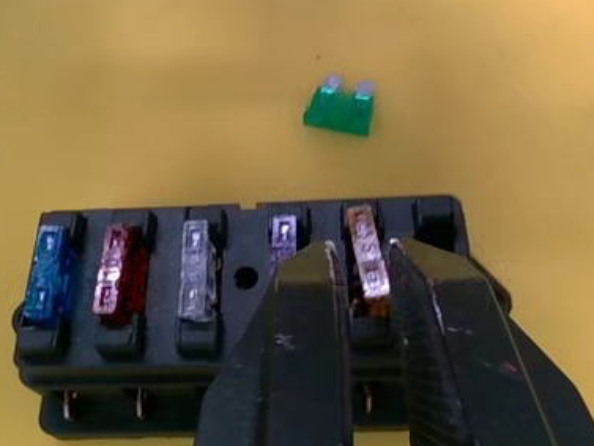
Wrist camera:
The spot at (314, 183) appears at a camera distance of 15.8 centimeters.
The spot at (303, 85) appears at a camera distance of 17.1 centimeters.
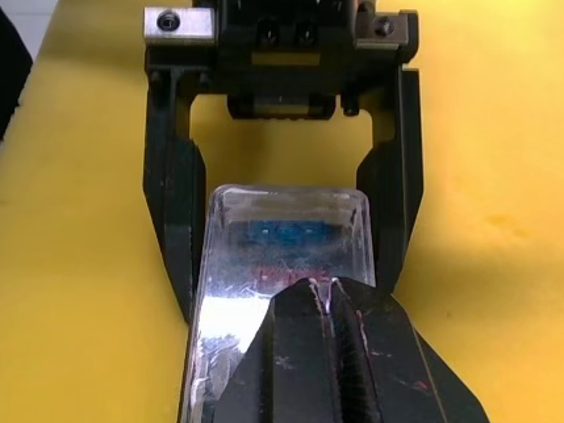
The spot at (391, 254) appears at a camera distance of 12.9 centimeters.
The spot at (472, 321) appears at a camera distance of 14.1 centimeters.
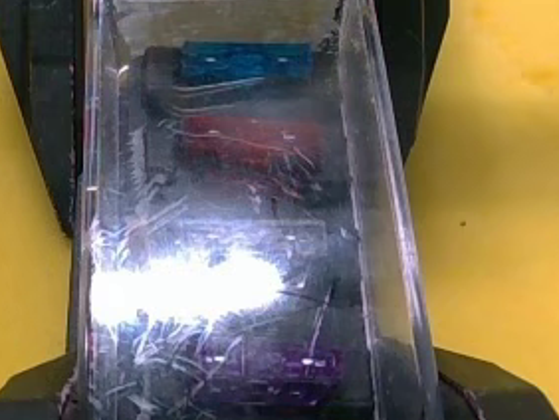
The spot at (345, 153) appears at a camera distance of 11.0 centimeters.
The spot at (320, 266) appears at a camera distance of 10.0 centimeters.
